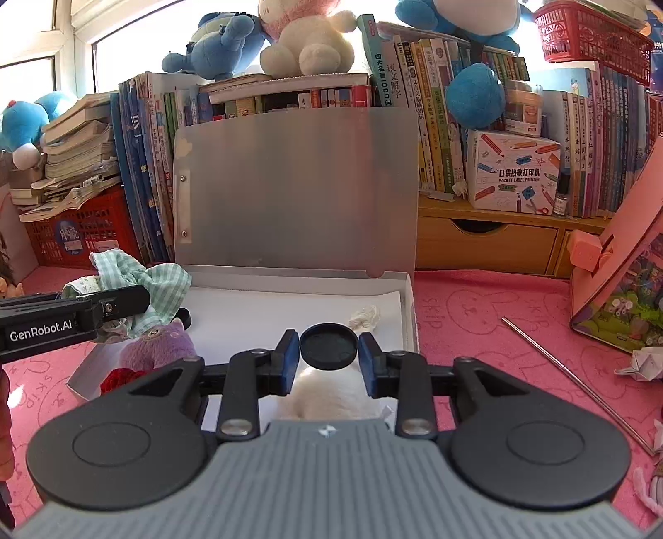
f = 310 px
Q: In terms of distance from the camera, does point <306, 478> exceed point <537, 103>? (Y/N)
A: N
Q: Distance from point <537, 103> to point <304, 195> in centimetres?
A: 31.3
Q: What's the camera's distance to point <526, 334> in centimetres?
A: 27.5
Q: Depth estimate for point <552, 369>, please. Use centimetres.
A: 22.8
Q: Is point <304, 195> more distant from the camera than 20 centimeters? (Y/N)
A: Y
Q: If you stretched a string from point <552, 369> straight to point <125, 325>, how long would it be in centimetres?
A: 35.9
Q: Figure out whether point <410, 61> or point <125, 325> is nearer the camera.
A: point <125, 325>
